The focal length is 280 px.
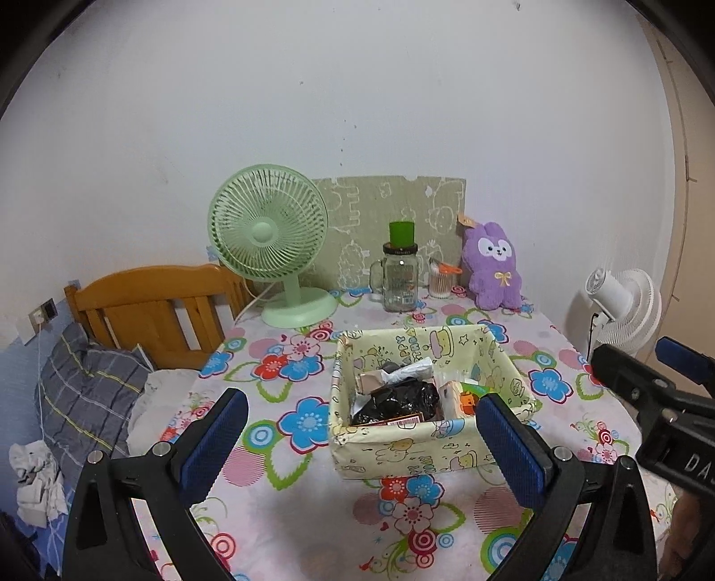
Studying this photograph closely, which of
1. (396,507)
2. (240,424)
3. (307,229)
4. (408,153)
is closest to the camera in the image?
(240,424)

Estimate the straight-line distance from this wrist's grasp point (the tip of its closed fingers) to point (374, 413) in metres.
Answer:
0.167

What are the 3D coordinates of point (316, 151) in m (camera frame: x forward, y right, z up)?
(0.560, -0.104, 0.376)

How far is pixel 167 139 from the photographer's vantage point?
1.634 feet

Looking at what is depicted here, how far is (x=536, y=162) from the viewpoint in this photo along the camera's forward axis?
0.549 m

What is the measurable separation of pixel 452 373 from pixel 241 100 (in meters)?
0.743

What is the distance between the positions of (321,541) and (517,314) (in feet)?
1.895

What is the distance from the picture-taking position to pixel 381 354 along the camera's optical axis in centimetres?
35.1

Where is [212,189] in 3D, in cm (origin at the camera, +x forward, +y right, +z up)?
(58.3, -38.0, 31.7)

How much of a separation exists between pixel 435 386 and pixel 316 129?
0.593 meters

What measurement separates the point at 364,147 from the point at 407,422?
58.0 cm

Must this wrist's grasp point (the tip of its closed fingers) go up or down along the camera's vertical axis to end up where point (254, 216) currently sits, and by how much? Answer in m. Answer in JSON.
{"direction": "up", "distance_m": 0.191}

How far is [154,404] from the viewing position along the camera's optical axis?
45.3cm

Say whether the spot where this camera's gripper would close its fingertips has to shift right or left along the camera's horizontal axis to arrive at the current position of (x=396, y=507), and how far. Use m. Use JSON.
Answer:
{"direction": "right", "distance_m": 0.036}

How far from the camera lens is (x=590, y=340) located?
2.050 ft

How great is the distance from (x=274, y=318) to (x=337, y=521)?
436 mm

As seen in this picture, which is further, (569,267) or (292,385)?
(569,267)

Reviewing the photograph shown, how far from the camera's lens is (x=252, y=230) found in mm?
414

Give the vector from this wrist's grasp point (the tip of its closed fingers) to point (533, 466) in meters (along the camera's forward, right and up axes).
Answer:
(-0.070, 0.052, -0.011)

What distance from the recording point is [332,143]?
551mm

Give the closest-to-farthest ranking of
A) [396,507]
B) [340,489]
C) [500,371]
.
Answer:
[396,507]
[340,489]
[500,371]

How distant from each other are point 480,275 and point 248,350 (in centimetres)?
51.7

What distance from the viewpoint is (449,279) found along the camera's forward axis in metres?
0.622

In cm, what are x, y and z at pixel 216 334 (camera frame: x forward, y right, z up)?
(75.0, -43.7, -6.8)

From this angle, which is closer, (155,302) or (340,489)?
(340,489)

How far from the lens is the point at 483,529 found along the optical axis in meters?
0.188

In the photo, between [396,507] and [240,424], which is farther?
[396,507]
